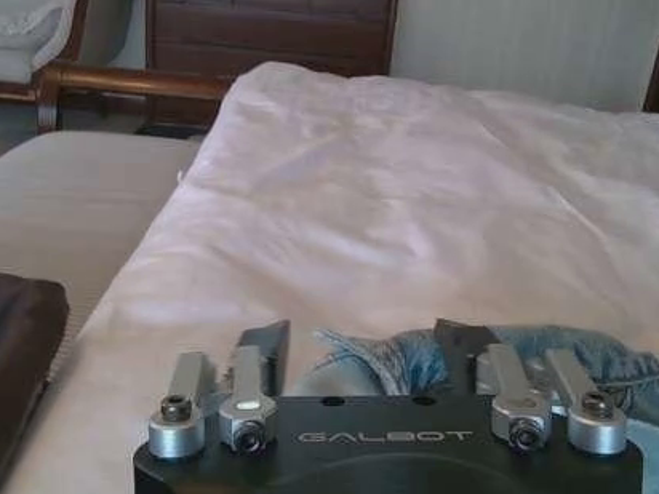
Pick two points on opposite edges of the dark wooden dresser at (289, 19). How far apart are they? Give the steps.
Actual size ≈ 113.5 cm
Opposite edges: (148, 11), (394, 25)
Apparent size = √((394 − 148)² + (25 − 11)²) = 246 px
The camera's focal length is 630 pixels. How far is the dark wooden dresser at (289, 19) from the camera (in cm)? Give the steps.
Distance = focal length × actual size ÷ apparent size = 630 × 113.5 ÷ 246 = 290.7 cm
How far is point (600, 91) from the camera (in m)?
3.598
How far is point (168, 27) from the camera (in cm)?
290.1
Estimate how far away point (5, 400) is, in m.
0.317
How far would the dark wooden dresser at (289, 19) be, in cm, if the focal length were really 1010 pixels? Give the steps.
Distance = focal length × actual size ÷ apparent size = 1010 × 113.5 ÷ 246 = 466.0 cm
